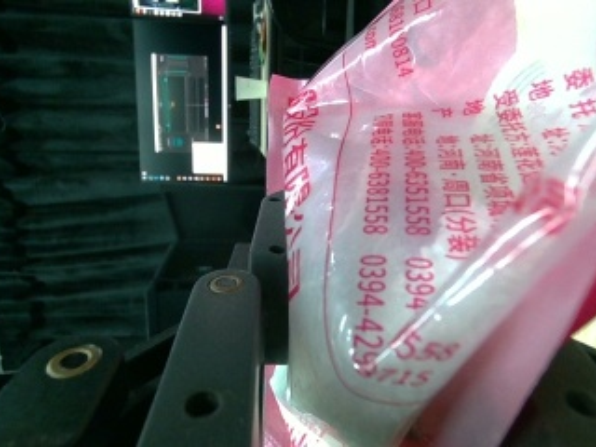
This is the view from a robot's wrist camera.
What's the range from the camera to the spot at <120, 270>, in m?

3.19 m.

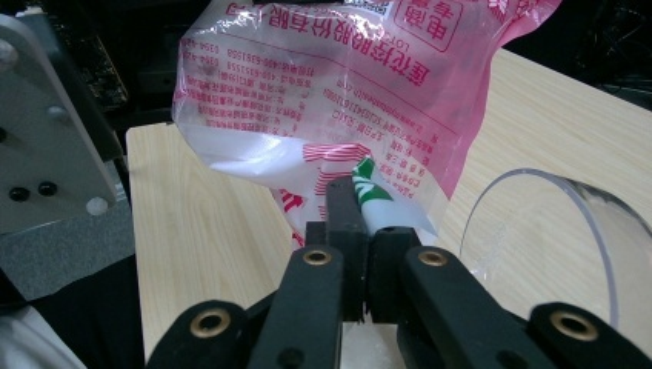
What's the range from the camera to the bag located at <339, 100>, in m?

0.13 m.

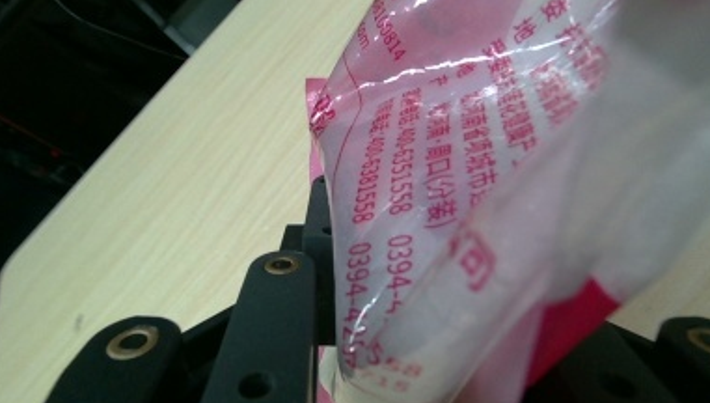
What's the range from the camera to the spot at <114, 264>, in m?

0.32 m.

